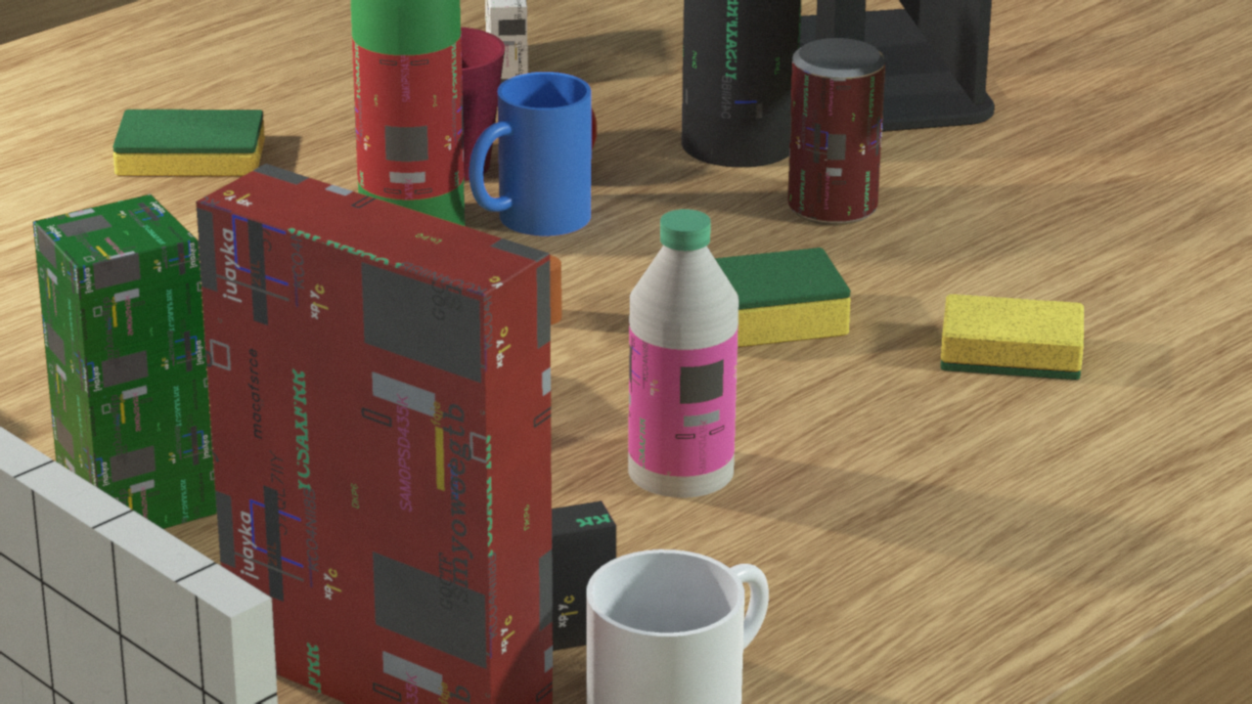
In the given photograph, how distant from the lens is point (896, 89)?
2.38 meters

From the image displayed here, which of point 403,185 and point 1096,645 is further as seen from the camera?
point 403,185

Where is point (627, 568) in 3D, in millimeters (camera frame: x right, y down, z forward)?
(1, 118, 1654)

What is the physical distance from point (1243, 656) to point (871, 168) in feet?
3.37

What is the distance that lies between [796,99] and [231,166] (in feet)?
1.40

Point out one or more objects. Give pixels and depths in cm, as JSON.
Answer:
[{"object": "box", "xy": [128, 356], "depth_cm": 175.8}, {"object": "mug", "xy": [670, 606], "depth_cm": 167.3}]

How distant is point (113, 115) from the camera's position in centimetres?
235.3

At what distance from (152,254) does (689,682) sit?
1.331 feet

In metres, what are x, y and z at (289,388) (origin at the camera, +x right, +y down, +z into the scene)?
(-0.177, 0.019, 1.589)

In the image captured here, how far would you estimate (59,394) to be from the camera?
1806 mm

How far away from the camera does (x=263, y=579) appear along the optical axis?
166.3 cm

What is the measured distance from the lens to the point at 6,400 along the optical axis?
6.430 ft

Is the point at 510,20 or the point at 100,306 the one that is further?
the point at 510,20

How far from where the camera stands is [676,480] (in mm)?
1854

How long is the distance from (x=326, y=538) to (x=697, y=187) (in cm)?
69.9

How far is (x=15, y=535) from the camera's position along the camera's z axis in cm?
128.3

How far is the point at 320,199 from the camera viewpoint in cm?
157.3

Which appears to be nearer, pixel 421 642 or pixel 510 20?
pixel 421 642
